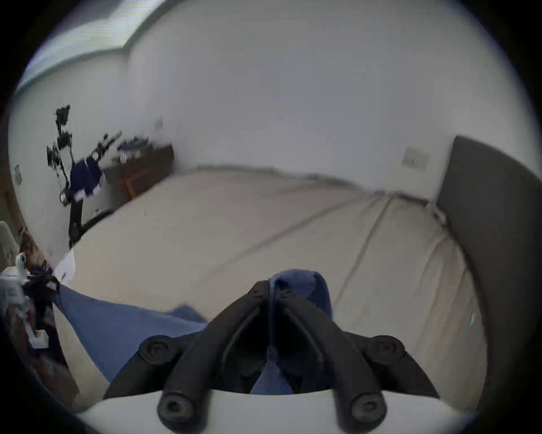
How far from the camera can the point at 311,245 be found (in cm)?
52.7

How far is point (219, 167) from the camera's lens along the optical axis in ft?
4.193

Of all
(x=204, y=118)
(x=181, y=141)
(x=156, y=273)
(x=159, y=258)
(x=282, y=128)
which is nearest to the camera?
(x=156, y=273)

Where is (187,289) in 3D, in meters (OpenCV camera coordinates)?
(-0.239, 0.205, 0.389)

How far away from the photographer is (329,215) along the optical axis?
26.29 inches

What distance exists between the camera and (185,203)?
791mm

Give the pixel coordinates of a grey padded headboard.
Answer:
(492, 234)

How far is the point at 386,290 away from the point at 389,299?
28mm

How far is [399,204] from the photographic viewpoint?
74.3cm

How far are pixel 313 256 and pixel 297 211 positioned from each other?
0.872 feet

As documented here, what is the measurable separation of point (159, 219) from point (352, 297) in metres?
0.849

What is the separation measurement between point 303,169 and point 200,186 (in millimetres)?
686

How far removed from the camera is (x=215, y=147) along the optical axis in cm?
118.4

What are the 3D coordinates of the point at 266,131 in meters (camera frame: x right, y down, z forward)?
(-0.028, -0.568, 0.968)

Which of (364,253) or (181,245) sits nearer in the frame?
(364,253)

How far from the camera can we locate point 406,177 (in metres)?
0.747

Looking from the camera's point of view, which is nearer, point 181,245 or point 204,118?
point 181,245

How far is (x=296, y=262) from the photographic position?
0.470 meters
